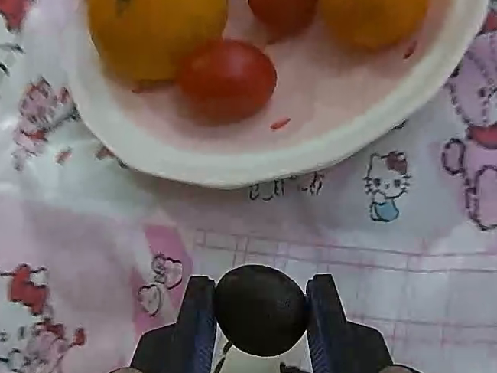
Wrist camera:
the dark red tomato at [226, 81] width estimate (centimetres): 4
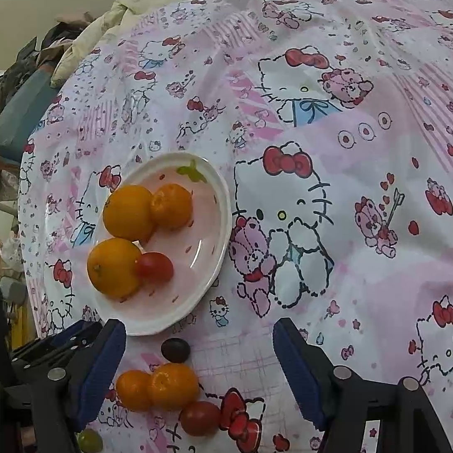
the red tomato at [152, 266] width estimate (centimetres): 4
